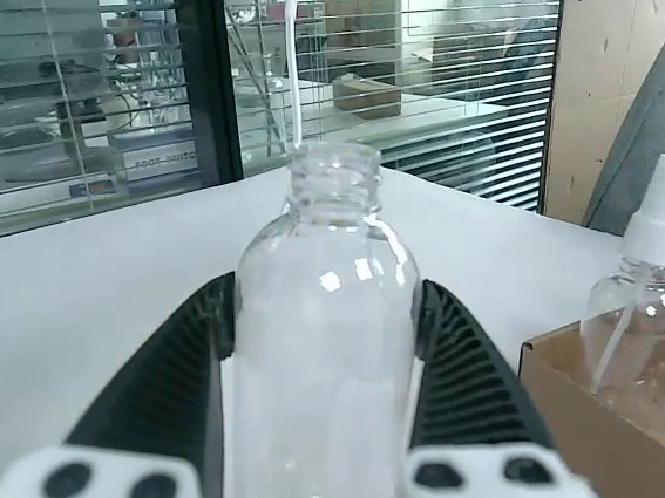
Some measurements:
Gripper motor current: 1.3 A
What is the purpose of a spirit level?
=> A spirit level is used to check whether a surface is perfectly horizontal or vertical.
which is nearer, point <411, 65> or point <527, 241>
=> point <527, 241>
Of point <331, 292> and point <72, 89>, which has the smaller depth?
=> point <331, 292>
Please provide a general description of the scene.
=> A gripper with dark fingers holds a clear, uncapped bottle in front of a white surface. To the right, another clear bottle with a white top rests in a cardboard box. Windows with horizontal blinds in the background reveal various items in the area beyond.
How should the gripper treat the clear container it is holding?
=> It should hold the container with gentle, even pressure so that its thin walls are not crushed.
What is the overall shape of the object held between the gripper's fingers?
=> Cylindrical with a narrow neck
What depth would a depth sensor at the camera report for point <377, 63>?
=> ~93.6 cm
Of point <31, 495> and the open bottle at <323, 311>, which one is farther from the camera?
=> the open bottle at <323, 311>
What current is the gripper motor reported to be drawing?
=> The gripper motor is reported to be drawing 1.3 A.
